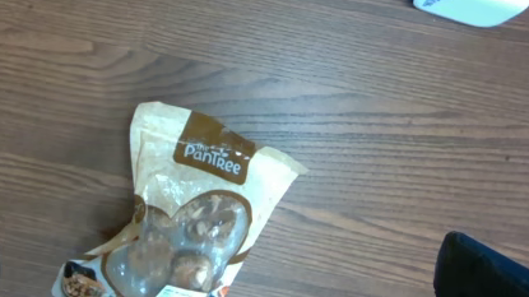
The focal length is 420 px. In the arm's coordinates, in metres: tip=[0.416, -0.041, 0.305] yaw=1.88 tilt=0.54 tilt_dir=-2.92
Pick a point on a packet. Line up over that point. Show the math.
Packet: pixel (151, 281)
Where the gripper would land: (194, 173)
Error right in the image ~ -0.034 m
Error up in the image ~ -0.087 m
Image right, in the arm's axes = (cos(yaw), sin(yaw)) = (cos(1.88), sin(1.88)) = (-0.304, 0.953)
Image up, in the arm's axes = (-sin(yaw), cos(yaw)) = (-0.953, -0.304)
Move = error right * image right + error up * image up = -0.034 * (-0.304, 0.953) + (-0.087) * (-0.953, -0.304) = (0.093, -0.006) m
New position = tip + move = (0.416, -0.041) + (0.093, -0.006) = (0.509, -0.047) m
Distance to move = sqrt(0.093**2 + (-0.006)**2) = 0.093 m
Lined up already (within 0.02 m)? 0.093 >= 0.02, so no
